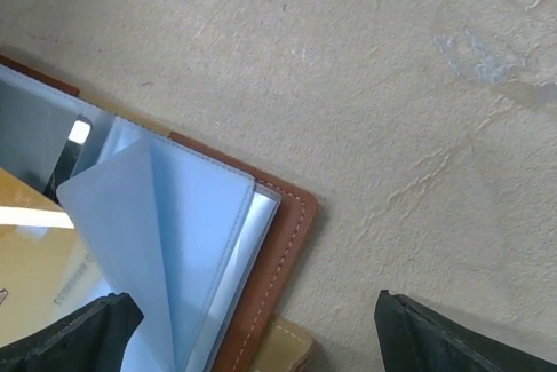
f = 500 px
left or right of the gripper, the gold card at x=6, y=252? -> Left
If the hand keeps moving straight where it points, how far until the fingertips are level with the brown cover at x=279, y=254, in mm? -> About 16 mm
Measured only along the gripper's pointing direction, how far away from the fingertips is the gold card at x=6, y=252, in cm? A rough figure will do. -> About 2 cm
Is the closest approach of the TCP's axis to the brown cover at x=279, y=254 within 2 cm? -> Yes
